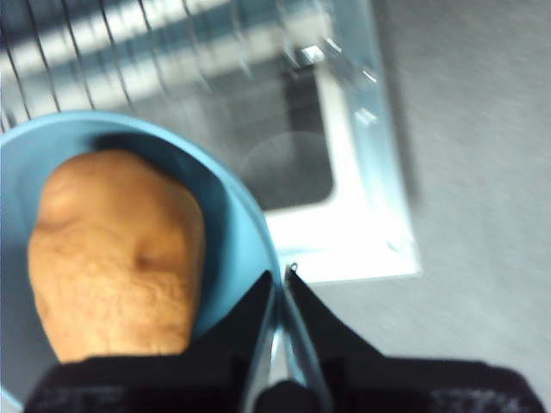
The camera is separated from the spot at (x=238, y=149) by 11.0 inches.
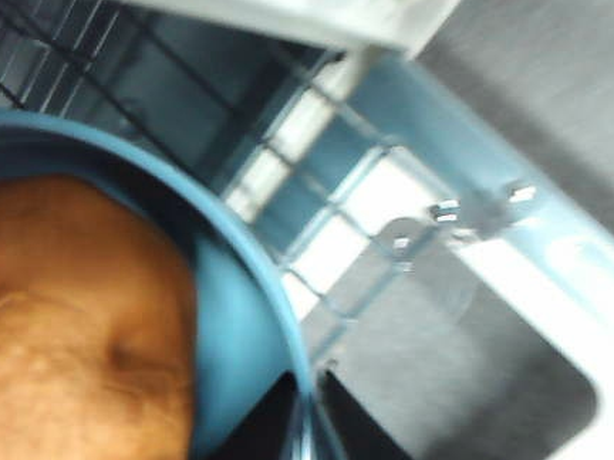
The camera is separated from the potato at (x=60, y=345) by 4.7 inches.
